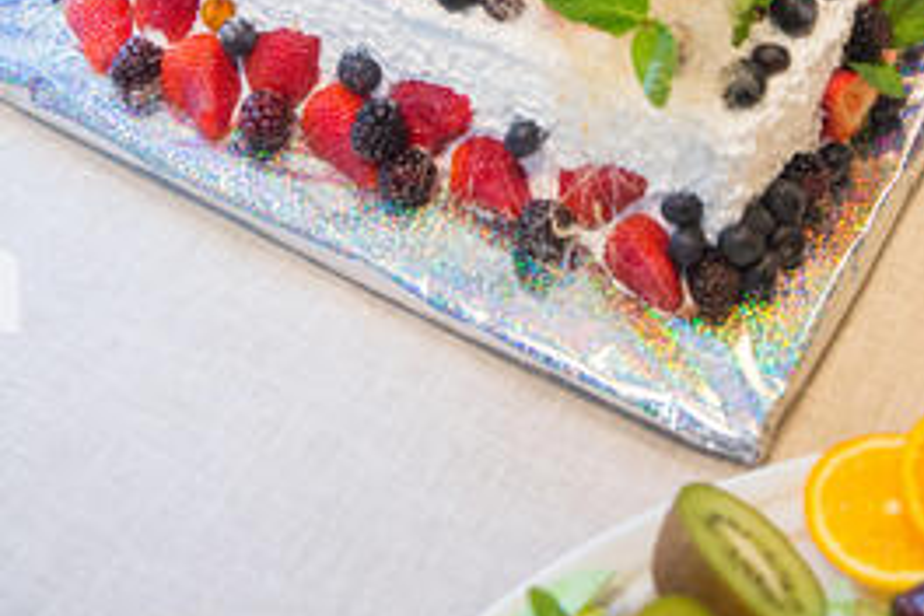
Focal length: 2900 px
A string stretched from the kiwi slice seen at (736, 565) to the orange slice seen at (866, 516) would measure 6.4 cm.
